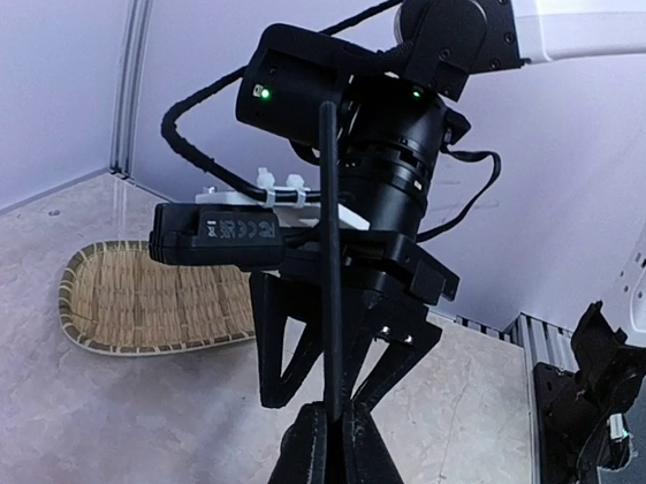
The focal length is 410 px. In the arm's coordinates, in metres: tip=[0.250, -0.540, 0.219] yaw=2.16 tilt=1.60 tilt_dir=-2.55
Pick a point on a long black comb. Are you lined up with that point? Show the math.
Long black comb: pixel (329, 228)
Spot straight below the gripper: (333, 418)
Error right in the picture ≈ -0.011 m
Error up in the picture ≈ 0.024 m
Picture right, in the arm's axes = (cos(yaw), sin(yaw)) = (cos(2.16), sin(2.16)) = (-0.556, 0.831)
Picture up, in the arm's axes = (-sin(yaw), cos(yaw)) = (-0.831, -0.556)
Move = error right * picture right + error up * picture up = -0.011 * (-0.556, 0.831) + 0.024 * (-0.831, -0.556) = (-0.014, -0.022) m
Target = tip + move = (0.250, -0.540) + (-0.014, -0.022) = (0.236, -0.562) m
Distance to move = sqrt((-0.014)^2 + (-0.022)^2) = 0.026 m
Lined up (within 0.02 m)? 0.026 >= 0.02, so no
